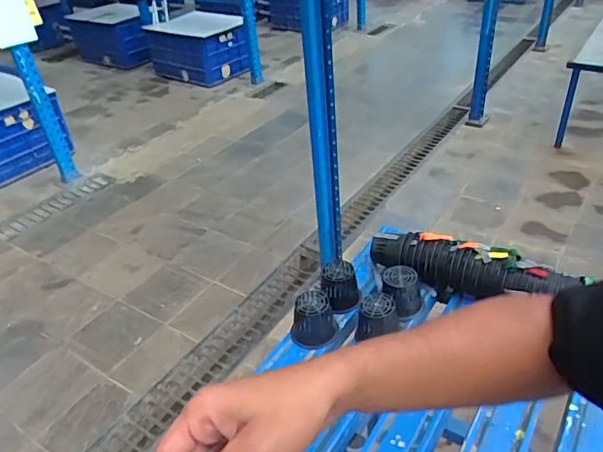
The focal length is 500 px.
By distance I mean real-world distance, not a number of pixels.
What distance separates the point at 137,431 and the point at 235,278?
2.453ft

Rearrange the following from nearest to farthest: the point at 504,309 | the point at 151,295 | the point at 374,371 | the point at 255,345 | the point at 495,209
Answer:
1. the point at 374,371
2. the point at 504,309
3. the point at 255,345
4. the point at 151,295
5. the point at 495,209

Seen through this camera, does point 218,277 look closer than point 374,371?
No

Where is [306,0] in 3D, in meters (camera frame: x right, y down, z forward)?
(0.018, -0.713, 1.580)

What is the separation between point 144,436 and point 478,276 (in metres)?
1.331

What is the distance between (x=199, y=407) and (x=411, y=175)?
102.38 inches

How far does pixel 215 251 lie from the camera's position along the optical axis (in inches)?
91.51

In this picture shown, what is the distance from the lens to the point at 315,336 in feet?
2.622

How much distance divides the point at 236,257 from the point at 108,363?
697 millimetres

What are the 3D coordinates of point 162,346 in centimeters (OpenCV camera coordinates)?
(-52.7, 46.0, 193.1)

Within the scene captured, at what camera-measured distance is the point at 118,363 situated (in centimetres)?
186.4

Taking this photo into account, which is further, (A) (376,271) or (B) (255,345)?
(B) (255,345)

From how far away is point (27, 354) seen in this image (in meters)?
1.953

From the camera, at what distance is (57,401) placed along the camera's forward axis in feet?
5.789

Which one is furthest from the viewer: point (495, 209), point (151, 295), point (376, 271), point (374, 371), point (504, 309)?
point (495, 209)

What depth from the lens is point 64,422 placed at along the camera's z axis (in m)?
1.710

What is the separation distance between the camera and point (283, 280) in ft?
7.159

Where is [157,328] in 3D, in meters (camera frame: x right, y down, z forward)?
(-0.576, 0.413, 2.033)

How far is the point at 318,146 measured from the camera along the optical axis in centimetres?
183.2

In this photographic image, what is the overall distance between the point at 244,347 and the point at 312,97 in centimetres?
95.9

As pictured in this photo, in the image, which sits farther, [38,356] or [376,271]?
[38,356]

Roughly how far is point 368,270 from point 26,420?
1428 millimetres

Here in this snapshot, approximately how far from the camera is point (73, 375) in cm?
184.1
